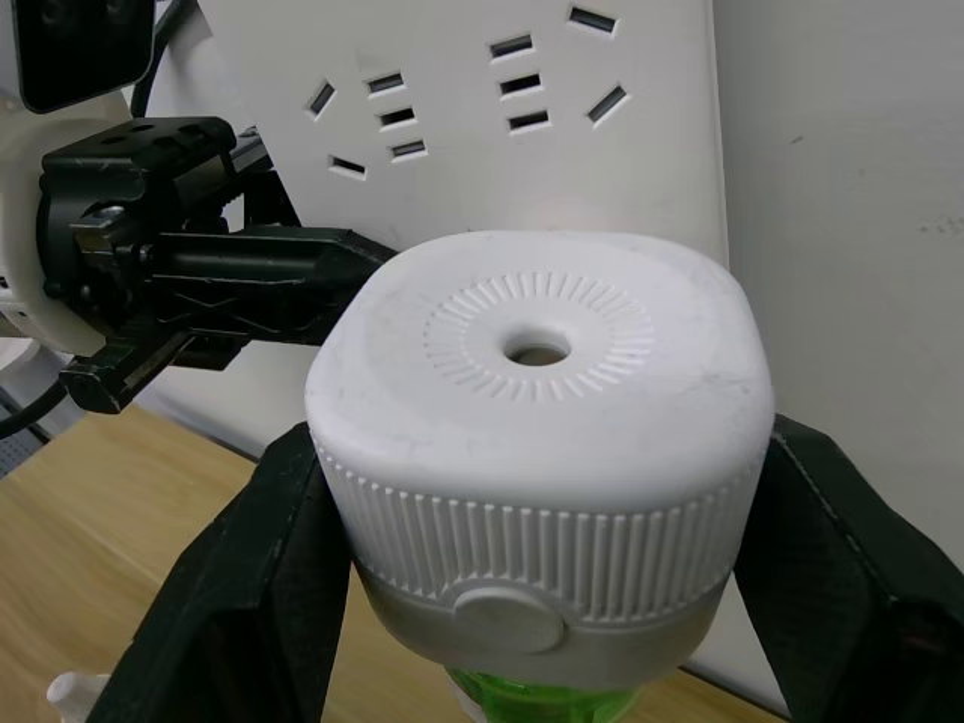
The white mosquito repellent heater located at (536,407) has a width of five centimetres.
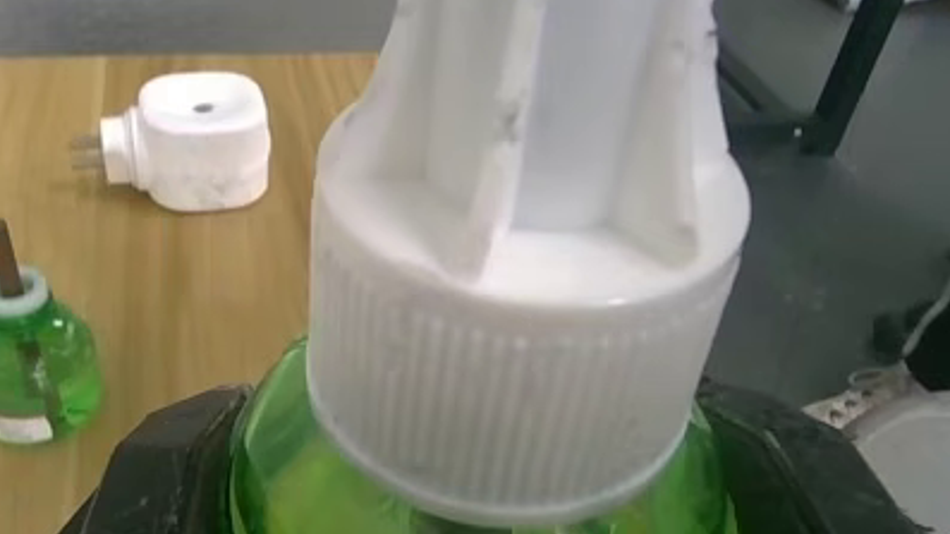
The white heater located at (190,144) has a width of six centimetres.
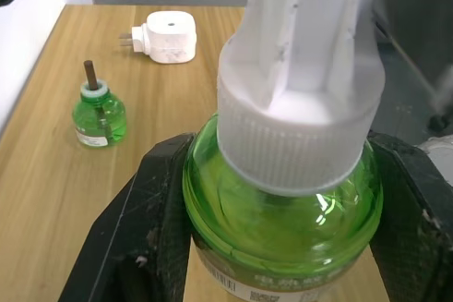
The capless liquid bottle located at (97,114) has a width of four centimetres.
